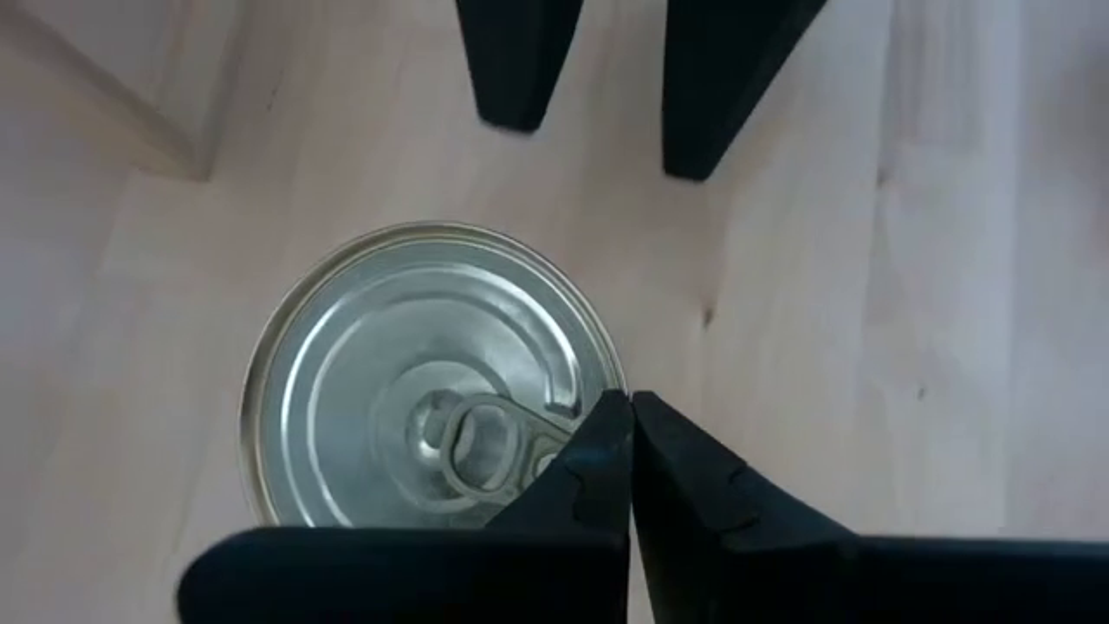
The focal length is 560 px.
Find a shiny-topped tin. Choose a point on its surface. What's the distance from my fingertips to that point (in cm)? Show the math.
Where the fingertips would meet: at (611, 416), depth ≈ 11.0 cm
Shiny-topped tin: at (434, 352), depth ≈ 11.4 cm
Ahead = object depth - fingertip depth = 11.4 - 11.0 = 0.4 cm
Right of the fingertips ≈ -3.5 cm
Down from the fingertips ≈ -1.2 cm
Total distance = √(ahead² + right² + down²) = √(0.4² + (-3.5)² + (-1.2)²) = 3.7 cm
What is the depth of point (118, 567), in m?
0.149
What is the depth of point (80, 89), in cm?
12.5
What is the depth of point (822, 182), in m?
0.179
